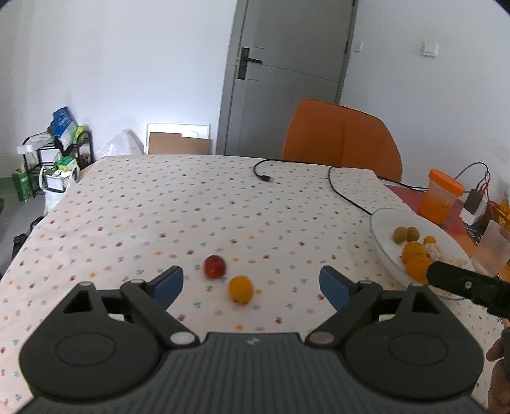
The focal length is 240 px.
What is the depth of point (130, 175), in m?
0.401
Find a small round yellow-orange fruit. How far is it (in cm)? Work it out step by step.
Position in the image: (241, 288)
Edges: (228, 293), (253, 287)
Span in pixels = √((253 − 228)² + (293 − 287)²) = 26 px
Physical span ≈ 2.4 cm
Depth = focal length × physical span / span in pixels = 240 × 2.4 / 26 = 22.2 cm
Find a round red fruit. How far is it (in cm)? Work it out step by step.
Position in the image: (215, 267)
Edges: (214, 255), (214, 279)
Span in pixels = 279 − 255 = 24 px
Physical span ≈ 2.5 cm
Depth = focal length × physical span / span in pixels = 240 × 2.5 / 24 = 25.0 cm
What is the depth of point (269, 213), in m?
0.360
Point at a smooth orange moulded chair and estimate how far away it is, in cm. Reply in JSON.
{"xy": [343, 140], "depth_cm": 77.3}
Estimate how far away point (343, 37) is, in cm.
132.8
